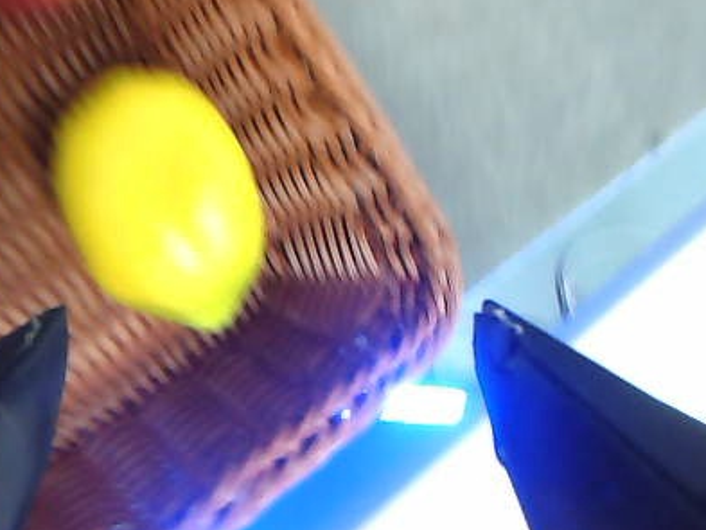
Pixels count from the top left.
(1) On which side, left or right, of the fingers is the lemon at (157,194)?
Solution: Left.
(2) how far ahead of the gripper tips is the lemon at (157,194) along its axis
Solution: 9.3 centimetres.
